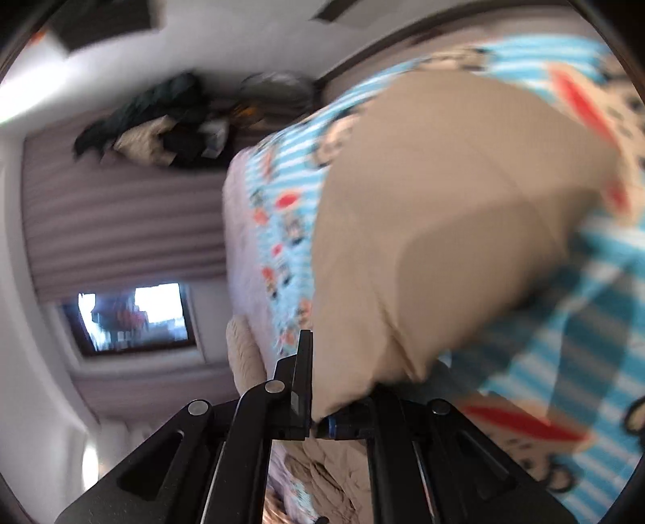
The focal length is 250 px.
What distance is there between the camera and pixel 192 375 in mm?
1916

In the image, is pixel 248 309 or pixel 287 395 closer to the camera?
pixel 287 395

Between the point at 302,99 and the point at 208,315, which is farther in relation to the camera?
the point at 208,315

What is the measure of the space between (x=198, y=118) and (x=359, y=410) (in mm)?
1479

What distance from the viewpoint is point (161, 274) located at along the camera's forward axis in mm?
1547

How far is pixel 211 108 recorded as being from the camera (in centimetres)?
121.1

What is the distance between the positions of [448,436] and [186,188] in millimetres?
1774

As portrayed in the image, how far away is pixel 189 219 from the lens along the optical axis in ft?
5.001

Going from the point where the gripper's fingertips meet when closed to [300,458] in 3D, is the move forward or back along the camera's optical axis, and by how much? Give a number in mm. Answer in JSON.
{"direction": "forward", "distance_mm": 289}

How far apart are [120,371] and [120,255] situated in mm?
1151

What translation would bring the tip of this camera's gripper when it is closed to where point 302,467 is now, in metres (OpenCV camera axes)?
(-0.029, 0.405, 0.322)

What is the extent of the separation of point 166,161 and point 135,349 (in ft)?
5.727

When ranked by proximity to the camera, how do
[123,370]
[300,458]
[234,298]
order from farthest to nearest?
[123,370] → [234,298] → [300,458]

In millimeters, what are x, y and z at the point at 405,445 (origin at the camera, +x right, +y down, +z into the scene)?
(24, 44, 51)

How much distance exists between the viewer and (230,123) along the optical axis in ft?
4.081

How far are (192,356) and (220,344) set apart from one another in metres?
0.329

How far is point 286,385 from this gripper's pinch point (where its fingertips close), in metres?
0.045

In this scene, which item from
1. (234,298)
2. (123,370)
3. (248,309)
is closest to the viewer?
(248,309)

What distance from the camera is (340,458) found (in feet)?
1.027

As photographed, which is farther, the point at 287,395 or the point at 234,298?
the point at 234,298

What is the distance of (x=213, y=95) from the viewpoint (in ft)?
3.920

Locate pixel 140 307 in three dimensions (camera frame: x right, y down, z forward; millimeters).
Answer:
(-1579, 286, 1862)

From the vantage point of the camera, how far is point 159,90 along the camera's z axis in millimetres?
822

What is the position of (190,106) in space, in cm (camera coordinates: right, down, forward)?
(-67.5, -92.3, 99.5)

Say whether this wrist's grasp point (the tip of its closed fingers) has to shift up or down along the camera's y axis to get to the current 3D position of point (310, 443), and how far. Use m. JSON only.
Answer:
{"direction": "down", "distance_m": 0.292}

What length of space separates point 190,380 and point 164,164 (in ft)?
5.749

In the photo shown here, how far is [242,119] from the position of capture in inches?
49.34
